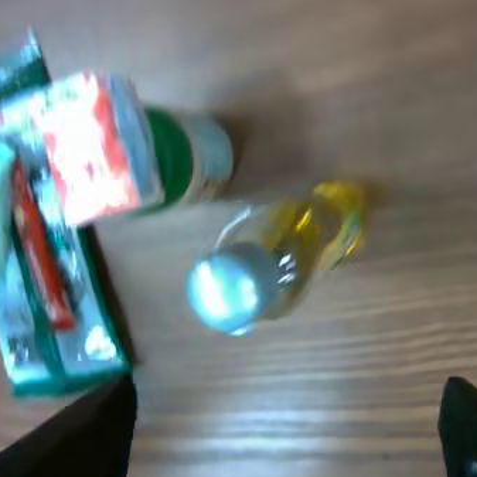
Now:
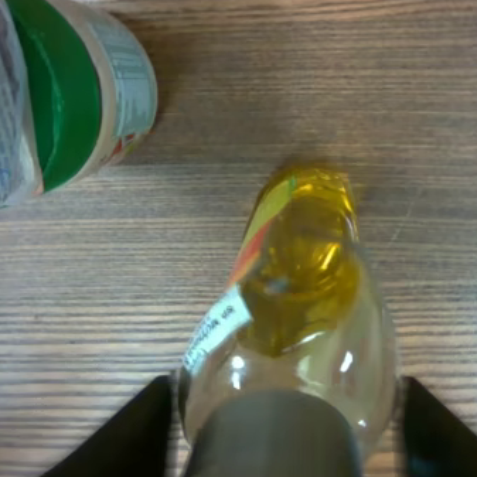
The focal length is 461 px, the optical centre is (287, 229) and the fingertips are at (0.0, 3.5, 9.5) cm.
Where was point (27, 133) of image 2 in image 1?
[155, 167]
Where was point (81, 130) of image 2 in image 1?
[181, 171]
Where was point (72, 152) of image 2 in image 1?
[178, 184]
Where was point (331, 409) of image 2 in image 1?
[265, 250]
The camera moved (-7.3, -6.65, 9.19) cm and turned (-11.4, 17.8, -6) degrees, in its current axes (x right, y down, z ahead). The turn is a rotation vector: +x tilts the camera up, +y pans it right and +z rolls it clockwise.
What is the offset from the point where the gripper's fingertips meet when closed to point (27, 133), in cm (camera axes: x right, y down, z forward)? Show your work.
Match in image 1: (155, 167)
Lens distortion: small
With the camera's turn undone = (155, 167) rotated by (11.4, -17.8, 6) degrees = (-20, 25)
Parallax in y = 25 − 133 = -108 px
Pixels from centre = 25 − 229 = -204 px
Depth = (focal length × move down − pixels from centre × move ahead) / parallax = (461 × (-6.65) − (-204) × 9.19) / (-108) = (-3065.65 − (-1874.76)) / (-108) = -1190.89 / (-108) = 11.0 cm
Right of the camera = (x − centre x) × depth / focal length = (27 − 287) × 11.0 / 461 = -6.2 cm
Down from the camera = (y − centre y) × depth / focal length = (133 − 229) × 11.0 / 461 = -2.3 cm
From the fingertips = (right, down, depth) − fingertips = (-6.2, -2.3, 11.0) − (0.0, 3.5, 9.5) = (-6.2, -5.8, 1.5) cm
Would the fingertips close on that exact spot? no
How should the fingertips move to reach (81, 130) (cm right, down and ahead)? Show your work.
Match in image 1: (181, 171)
Lens distortion: small
With the camera's turn undone = (181, 171) rotated by (11.4, -17.8, 6) degrees = (15, 37)
Parallax in y = 37 − 130 = -93 px
Pixels from centre = 37 − 229 = -192 px
Depth = (focal length × move down − pixels from centre × move ahead) / parallax = (461 × (-6.65) − (-192) × 9.19) / (-93) = (-3065.65 − (-1764.48)) / (-93) = -1301.17 / (-93) = 14.0 cm
Right of the camera = (x − centre x) × depth / focal length = (81 − 287) × 14.0 / 461 = -6.3 cm
Down from the camera = (y − centre y) × depth / focal length = (130 − 229) × 14.0 / 461 = -3.0 cm
From the fingertips = (right, down, depth) − fingertips = (-6.3, -3.0, 14.0) − (0.0, 3.5, 9.5) = (-6.3, -6.5, 4.5) cm
Would the fingertips close on that exact spot? no
